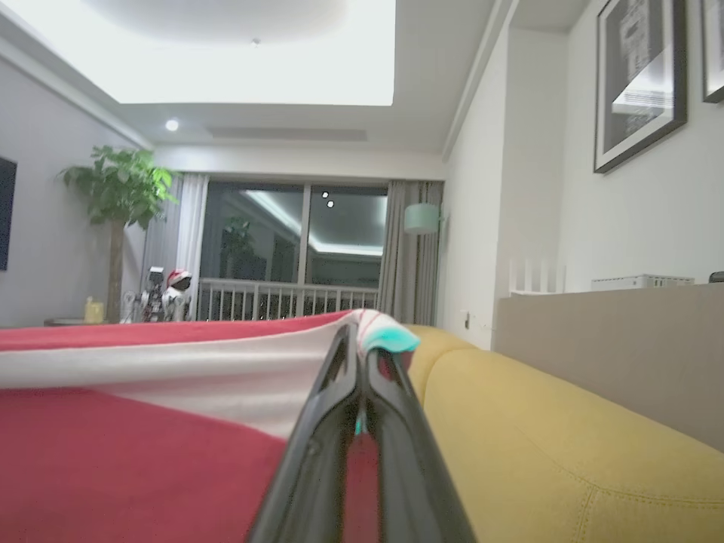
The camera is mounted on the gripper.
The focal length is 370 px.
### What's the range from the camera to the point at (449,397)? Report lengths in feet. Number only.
3.3

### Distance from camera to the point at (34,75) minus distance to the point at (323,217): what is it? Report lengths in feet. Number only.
-4.2

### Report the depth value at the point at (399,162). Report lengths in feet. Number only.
11.0

